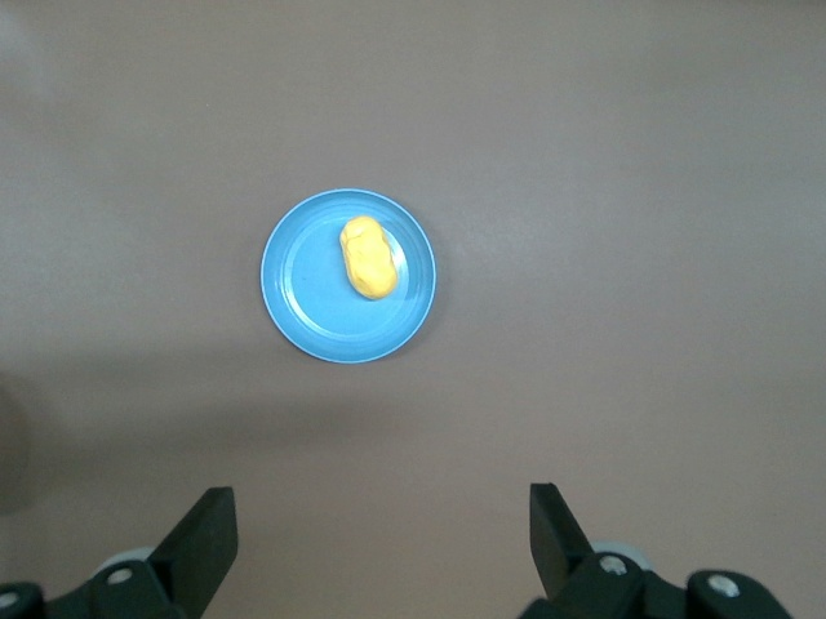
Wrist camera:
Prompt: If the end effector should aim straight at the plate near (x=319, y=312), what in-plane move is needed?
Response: left by 3.8 inches / up by 0.4 inches

